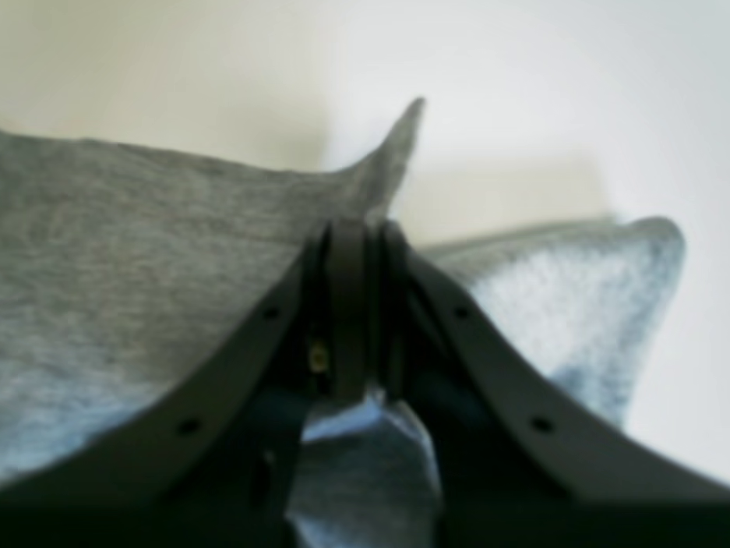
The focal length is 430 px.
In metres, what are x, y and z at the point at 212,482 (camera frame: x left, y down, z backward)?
(0.020, 0.027, -0.055)

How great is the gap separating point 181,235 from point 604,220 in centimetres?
15.6

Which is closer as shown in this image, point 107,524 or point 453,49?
point 107,524

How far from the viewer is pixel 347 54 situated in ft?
0.505

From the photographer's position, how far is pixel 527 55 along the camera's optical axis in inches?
6.42

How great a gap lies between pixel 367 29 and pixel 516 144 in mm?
70

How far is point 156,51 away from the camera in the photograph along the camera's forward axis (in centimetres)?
14.4

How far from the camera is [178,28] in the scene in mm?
145

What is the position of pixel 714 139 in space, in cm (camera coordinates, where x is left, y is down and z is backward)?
(-14.5, -5.6, -17.5)

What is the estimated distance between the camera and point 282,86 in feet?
0.495

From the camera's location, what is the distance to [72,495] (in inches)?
1.84

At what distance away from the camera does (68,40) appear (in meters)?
0.140

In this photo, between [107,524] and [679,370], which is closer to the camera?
[107,524]

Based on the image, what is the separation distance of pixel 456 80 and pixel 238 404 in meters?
0.143

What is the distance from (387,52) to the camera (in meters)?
0.156

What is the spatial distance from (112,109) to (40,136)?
23mm

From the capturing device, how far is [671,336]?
171 millimetres

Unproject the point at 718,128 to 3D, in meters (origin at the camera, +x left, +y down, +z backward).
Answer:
(-0.148, -0.061, -0.176)

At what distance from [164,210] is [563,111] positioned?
0.150 m

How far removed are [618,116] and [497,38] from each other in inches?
2.28
